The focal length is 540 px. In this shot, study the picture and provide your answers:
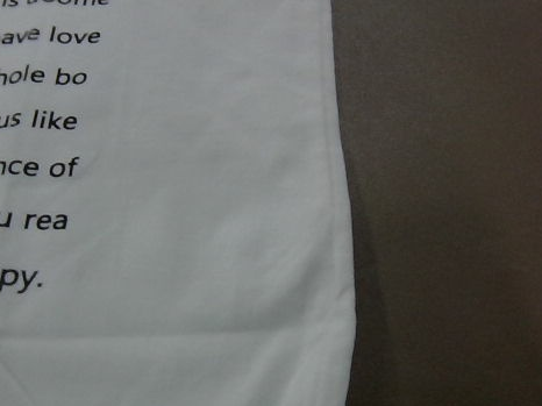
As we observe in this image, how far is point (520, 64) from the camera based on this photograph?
9.23 inches

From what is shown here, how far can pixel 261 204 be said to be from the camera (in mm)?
202

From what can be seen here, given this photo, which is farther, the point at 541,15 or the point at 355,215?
the point at 541,15

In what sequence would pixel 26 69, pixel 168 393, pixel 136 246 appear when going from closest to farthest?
pixel 168 393 → pixel 136 246 → pixel 26 69

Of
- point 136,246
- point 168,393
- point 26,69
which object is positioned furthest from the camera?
point 26,69

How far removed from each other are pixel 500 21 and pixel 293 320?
164 mm

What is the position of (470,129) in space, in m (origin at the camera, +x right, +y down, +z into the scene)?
(0.079, -0.029, 0.220)

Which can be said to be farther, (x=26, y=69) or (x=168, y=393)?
(x=26, y=69)

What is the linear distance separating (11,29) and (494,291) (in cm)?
22.8

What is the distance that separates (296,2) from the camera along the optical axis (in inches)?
9.73

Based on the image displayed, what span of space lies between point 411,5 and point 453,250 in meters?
0.118

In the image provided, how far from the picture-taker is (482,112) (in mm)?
223

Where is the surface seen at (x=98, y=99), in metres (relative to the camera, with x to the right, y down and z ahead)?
(-0.072, -0.043, 0.224)

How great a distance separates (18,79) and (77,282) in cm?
9.7

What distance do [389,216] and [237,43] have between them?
0.331 ft

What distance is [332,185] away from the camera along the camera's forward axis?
8.09 inches

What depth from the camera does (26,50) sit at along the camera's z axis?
234 mm

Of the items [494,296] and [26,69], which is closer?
[494,296]

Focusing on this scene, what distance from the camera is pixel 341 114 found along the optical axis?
8.80 inches

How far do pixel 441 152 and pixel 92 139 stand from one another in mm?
138

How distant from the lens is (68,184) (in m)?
0.205

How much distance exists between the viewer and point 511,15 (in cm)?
24.7

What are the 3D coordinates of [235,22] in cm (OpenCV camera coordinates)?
(-1.6, -8.0, 24.2)
